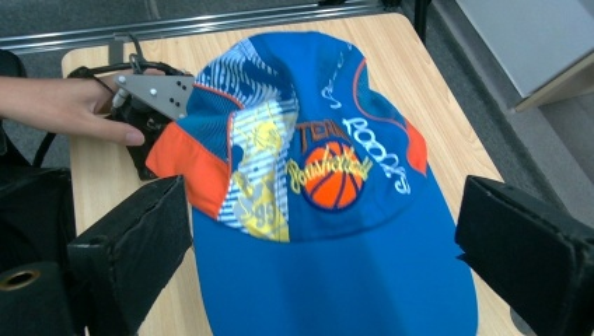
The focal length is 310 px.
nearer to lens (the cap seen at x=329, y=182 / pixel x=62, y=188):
cap seen at x=329, y=182
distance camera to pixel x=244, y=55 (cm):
16.9
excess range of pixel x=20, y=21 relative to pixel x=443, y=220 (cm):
103.4
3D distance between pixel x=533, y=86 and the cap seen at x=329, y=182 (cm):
154.7
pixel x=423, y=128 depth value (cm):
49.4
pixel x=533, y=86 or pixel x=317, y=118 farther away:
pixel x=533, y=86
